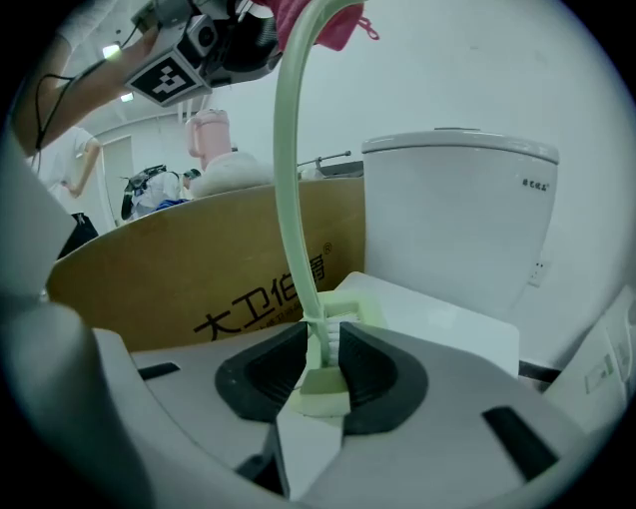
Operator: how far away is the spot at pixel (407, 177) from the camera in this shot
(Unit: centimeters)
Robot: approximately 23.4 centimetres
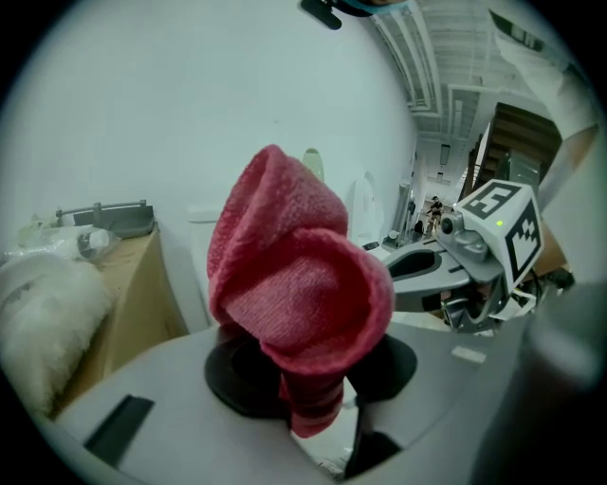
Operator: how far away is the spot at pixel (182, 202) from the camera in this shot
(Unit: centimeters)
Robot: approximately 37.7 centimetres
